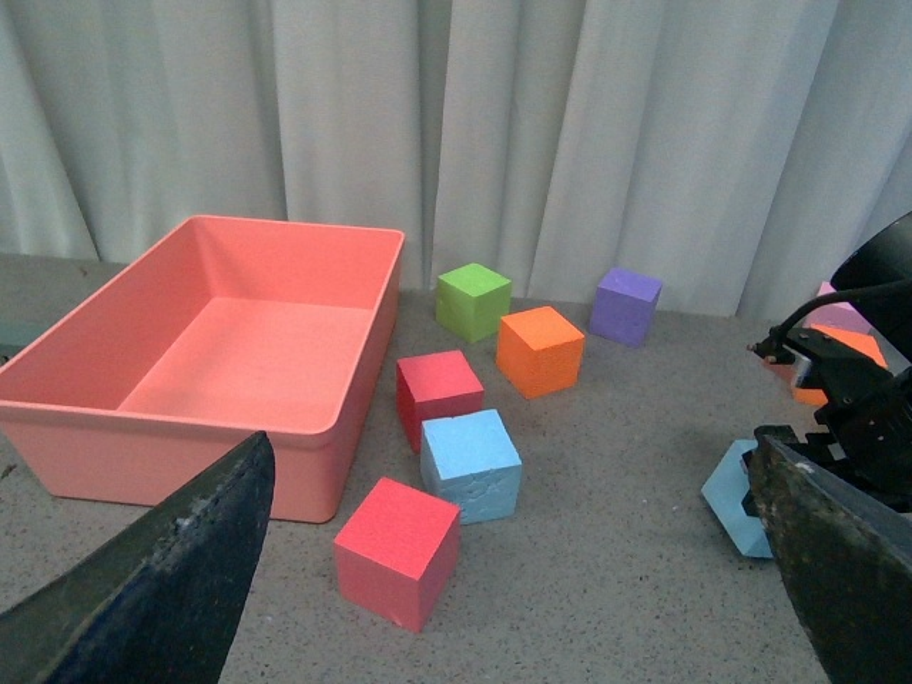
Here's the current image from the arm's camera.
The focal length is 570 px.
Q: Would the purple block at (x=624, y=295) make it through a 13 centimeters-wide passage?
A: yes
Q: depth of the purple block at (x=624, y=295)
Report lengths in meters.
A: 0.621
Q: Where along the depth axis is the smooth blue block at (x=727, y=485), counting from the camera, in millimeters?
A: 399
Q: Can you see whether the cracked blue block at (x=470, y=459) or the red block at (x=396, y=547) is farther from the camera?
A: cracked blue block
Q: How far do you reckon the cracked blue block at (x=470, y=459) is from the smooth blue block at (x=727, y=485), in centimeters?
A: 18.2
